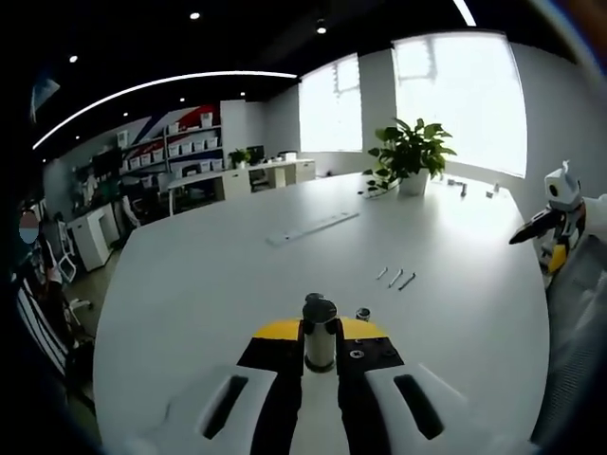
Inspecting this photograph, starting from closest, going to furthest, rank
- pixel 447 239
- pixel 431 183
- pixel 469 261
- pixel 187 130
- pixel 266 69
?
pixel 469 261 < pixel 447 239 < pixel 431 183 < pixel 266 69 < pixel 187 130

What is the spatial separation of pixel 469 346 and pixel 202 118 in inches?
222.96

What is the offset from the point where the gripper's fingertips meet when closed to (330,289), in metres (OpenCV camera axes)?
(0.017, 0.031, 0.191)

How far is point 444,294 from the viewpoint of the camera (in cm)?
26.5

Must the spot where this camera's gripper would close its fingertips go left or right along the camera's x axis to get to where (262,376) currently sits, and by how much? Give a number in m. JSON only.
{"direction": "left", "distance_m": 0.023}

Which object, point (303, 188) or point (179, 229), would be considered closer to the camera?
point (179, 229)

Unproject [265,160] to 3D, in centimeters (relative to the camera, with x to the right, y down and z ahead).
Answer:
(-101.4, -138.9, 364.7)

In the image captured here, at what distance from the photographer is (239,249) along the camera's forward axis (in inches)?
17.33

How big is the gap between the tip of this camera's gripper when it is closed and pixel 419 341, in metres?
0.165

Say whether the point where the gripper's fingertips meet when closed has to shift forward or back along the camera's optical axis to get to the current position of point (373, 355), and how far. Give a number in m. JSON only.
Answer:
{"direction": "back", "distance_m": 0.048}

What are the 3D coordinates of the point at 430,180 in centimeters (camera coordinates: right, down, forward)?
(80.9, -37.0, 125.0)

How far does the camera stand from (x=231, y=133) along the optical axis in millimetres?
4579

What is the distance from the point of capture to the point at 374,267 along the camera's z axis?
35.3cm

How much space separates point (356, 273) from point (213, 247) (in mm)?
343

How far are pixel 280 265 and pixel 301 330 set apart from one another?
0.936 ft

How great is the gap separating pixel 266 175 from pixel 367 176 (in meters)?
3.409

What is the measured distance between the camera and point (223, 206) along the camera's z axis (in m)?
0.820

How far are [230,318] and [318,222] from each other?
0.377 metres

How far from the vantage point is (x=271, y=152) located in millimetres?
5336

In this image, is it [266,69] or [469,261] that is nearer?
[469,261]

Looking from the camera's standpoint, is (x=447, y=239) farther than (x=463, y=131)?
No

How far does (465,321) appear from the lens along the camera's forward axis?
0.205 metres

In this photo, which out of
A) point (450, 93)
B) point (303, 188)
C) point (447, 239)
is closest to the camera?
point (447, 239)

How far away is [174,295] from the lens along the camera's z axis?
11.14 inches

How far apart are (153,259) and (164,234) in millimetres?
191

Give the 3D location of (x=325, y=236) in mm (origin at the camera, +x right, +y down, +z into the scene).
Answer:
(20, 10, 484)

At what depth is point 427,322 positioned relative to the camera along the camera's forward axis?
0.727 feet
